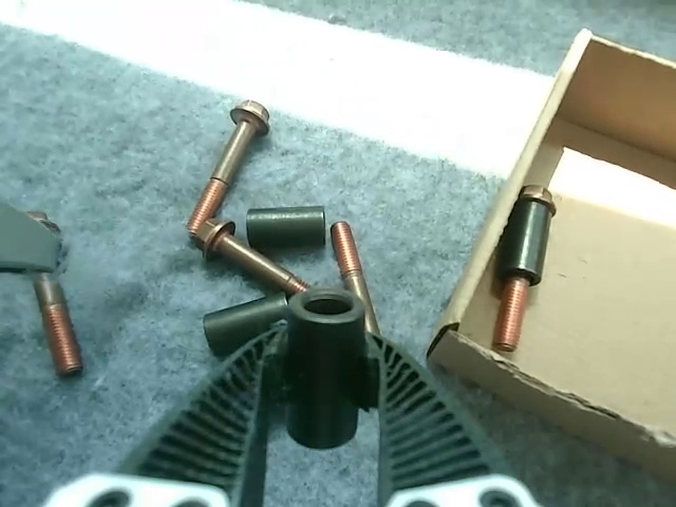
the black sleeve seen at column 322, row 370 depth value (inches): 4.4
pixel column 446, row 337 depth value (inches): 6.3
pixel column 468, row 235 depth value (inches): 8.9
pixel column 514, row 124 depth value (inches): 10.0
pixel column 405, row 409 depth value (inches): 3.8
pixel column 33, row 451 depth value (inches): 7.2
